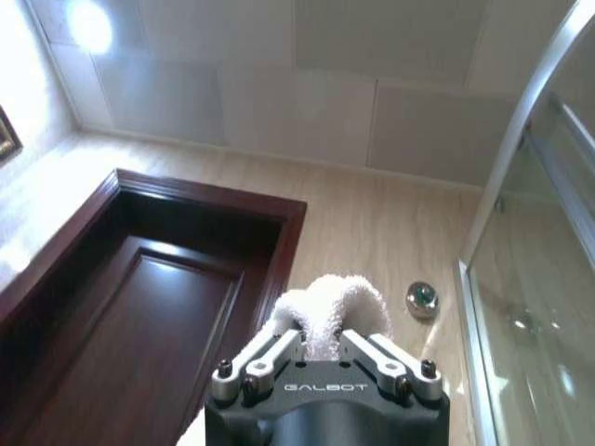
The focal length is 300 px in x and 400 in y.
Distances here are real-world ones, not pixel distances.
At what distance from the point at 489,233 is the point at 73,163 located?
163.7 cm

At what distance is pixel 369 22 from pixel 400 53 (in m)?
0.128

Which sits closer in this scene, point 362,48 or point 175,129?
point 362,48

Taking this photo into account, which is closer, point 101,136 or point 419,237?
point 419,237

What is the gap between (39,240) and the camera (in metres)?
1.062

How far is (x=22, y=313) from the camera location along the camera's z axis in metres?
0.872

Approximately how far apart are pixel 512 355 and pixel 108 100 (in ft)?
5.547

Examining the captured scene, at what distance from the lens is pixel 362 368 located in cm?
14.5

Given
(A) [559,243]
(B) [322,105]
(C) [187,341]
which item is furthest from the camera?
(B) [322,105]

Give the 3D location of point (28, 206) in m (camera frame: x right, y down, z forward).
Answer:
(-1.073, -0.056, 1.167)

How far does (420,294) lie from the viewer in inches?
34.35

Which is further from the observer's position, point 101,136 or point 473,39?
point 101,136

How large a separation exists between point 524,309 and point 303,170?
2.755ft

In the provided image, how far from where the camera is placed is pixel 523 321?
679 mm

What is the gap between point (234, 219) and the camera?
3.701 feet

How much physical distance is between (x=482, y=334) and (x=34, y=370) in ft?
4.155

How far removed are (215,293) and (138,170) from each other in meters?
0.604

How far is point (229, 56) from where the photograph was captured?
114.9 cm

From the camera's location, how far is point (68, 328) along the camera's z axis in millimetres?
958

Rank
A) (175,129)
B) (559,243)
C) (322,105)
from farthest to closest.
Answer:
(175,129), (322,105), (559,243)

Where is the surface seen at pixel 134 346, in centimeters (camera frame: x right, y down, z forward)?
(-51.8, 27.9, 92.2)

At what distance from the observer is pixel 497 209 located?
2.597 feet

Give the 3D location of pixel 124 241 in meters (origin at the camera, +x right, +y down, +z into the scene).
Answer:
(-0.705, 0.045, 1.185)
